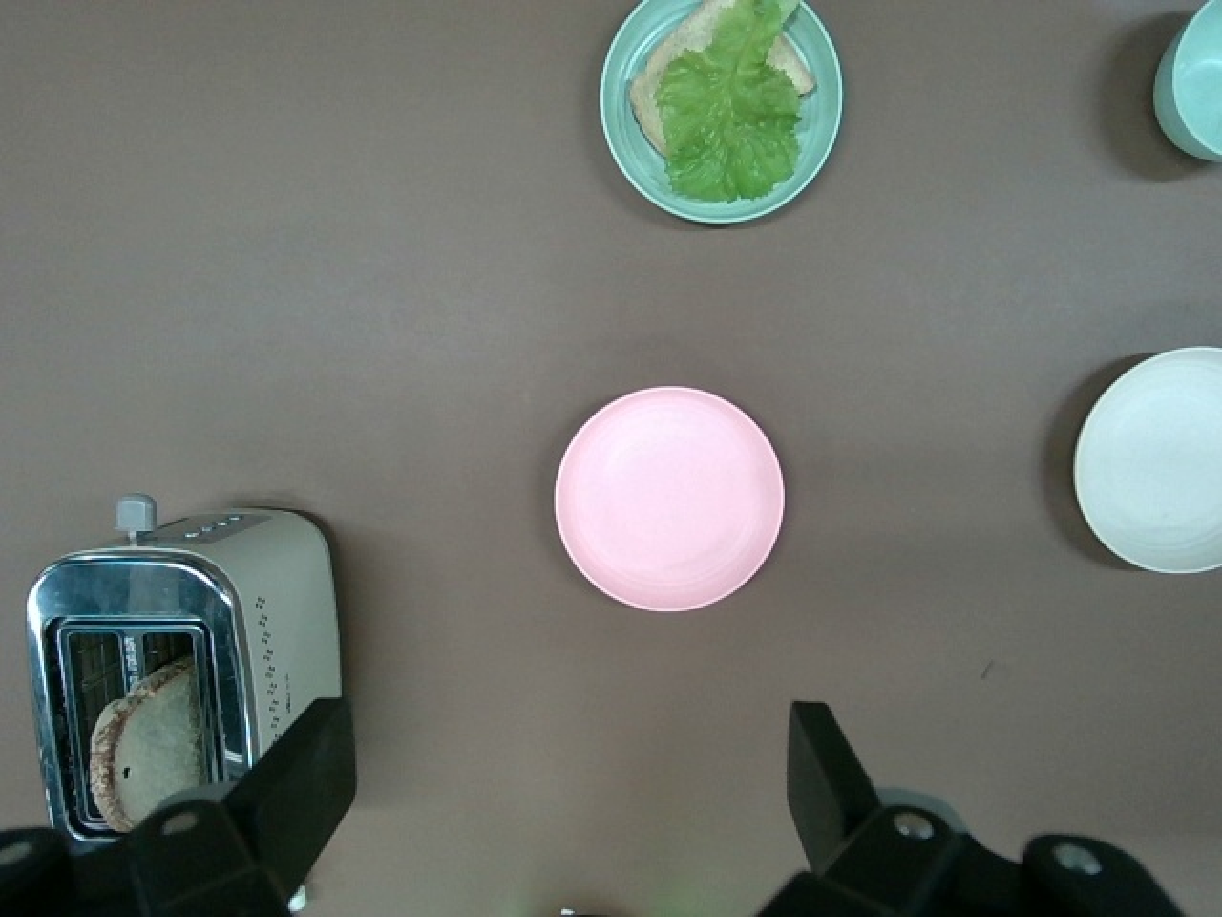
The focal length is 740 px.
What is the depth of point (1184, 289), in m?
0.645
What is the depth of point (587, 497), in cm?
66.0
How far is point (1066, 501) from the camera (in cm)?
66.7
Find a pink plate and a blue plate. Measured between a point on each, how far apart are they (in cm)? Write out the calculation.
Pink plate: at (669, 482), depth: about 66.2 cm
Blue plate: at (829, 96), depth: about 61.5 cm
Offset across the image: about 34.9 cm
Depth offset = 66.2 - 61.5 = 4.7 cm
Total distance = sqrt(offset across the image^2 + depth offset^2) = sqrt(34.9^2 + 4.7^2) = 35.2 cm
